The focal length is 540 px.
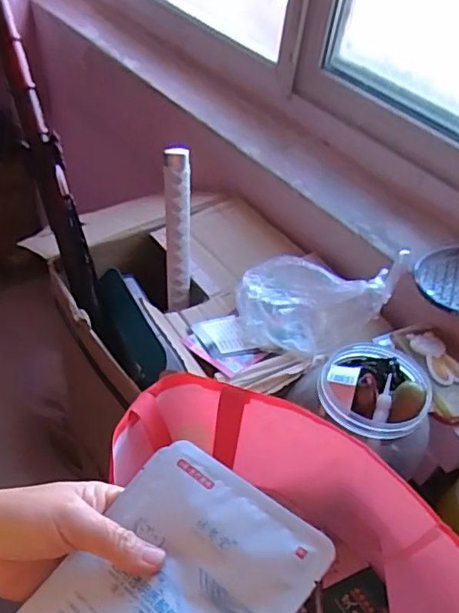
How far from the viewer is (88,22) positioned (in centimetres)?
136.6

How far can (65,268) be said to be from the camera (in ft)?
2.820

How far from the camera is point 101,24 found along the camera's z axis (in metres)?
1.358

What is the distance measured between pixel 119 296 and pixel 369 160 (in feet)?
1.446

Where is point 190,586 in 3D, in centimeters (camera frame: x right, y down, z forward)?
(-2.2, 15.3, 27.1)

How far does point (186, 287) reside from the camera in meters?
0.855

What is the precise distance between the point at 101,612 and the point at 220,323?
54.5cm

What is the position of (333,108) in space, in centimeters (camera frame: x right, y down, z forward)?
(15.2, -29.5, 99.0)

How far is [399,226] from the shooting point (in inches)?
34.23

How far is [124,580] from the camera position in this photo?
0.902 ft

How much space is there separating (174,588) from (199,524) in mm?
38

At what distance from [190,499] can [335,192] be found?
0.714m

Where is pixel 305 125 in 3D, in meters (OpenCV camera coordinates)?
(0.115, -0.284, 1.031)

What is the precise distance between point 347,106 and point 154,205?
34.5 centimetres

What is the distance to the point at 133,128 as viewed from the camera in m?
1.248

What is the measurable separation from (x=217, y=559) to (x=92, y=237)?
76.8 centimetres

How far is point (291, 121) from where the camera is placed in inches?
41.14

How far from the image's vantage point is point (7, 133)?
1.561 meters
